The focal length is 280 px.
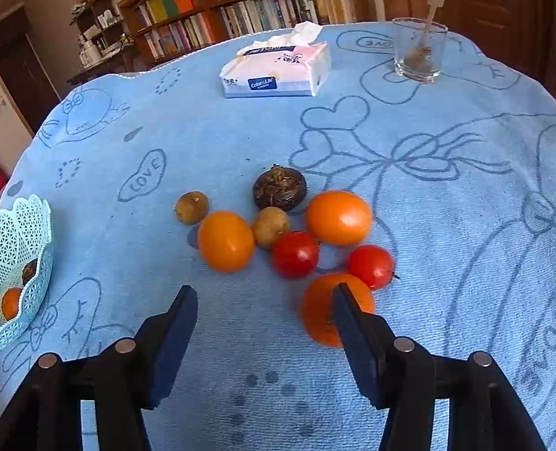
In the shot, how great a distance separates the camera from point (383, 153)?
22.8 cm

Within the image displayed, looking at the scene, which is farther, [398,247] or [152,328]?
[398,247]

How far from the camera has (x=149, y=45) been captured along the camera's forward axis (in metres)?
1.61

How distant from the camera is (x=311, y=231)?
0.578 feet

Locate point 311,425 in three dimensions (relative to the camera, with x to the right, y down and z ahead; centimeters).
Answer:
(1.9, 10.3, 11.8)

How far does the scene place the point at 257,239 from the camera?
0.611ft

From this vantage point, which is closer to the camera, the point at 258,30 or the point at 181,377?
the point at 181,377

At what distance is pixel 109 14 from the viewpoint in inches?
61.31

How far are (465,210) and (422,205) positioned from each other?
0.03 metres

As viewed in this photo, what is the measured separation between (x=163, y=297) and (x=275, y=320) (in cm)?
8.5

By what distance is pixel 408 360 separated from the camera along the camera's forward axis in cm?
6.7

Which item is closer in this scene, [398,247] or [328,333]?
[328,333]

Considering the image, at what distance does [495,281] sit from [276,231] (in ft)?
0.49

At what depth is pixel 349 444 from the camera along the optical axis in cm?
10.6

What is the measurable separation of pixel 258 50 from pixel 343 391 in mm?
370

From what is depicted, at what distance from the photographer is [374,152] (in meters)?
0.23

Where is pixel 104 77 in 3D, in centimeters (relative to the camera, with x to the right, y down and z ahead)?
(-36.2, -31.1, 45.2)
